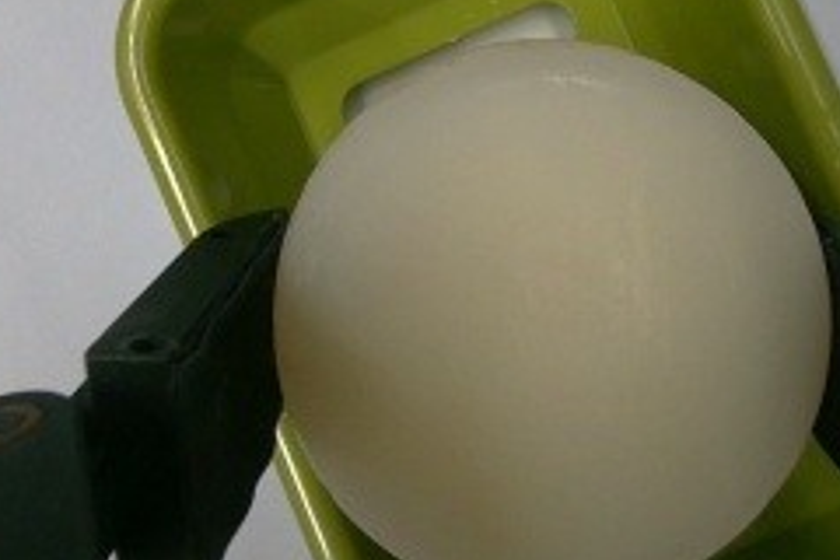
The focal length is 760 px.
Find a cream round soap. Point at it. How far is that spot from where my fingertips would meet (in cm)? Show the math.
Where the fingertips would meet: pixel (524, 246), depth ≈ 11.2 cm
Cream round soap: pixel (554, 313), depth ≈ 7.5 cm
Forward = object depth - fingertip depth = 7.5 - 11.2 = -3.7 cm
Right of the fingertips ≈ 0.0 cm
Down from the fingertips ≈ 0.4 cm
Total distance = √(forward² + right² + down²) = √((-3.7)² + 0.0² + 0.4²) = 3.7 cm
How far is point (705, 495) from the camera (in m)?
0.077
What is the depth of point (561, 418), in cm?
7.5
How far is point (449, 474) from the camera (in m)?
0.077
